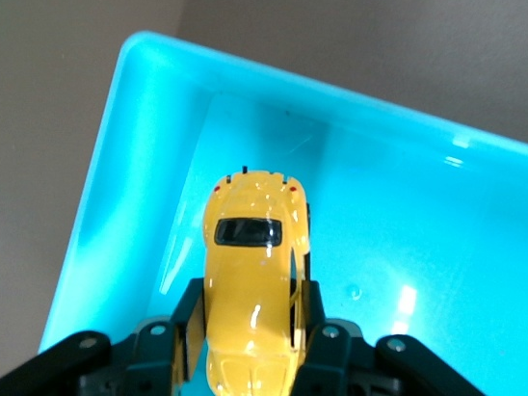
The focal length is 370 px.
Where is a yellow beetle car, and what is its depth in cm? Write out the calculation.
Location: (255, 218)
Opposite edges: (204, 281), (302, 281)
Span in the image = 302 - 204 = 98 px
Actual span ≈ 3.8 cm
Distance from the camera = focal length · actual span / span in the image = 370 · 3.8 / 98 = 14.3 cm
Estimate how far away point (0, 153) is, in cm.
33.3
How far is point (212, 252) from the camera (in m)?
0.146
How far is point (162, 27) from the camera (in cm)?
29.4
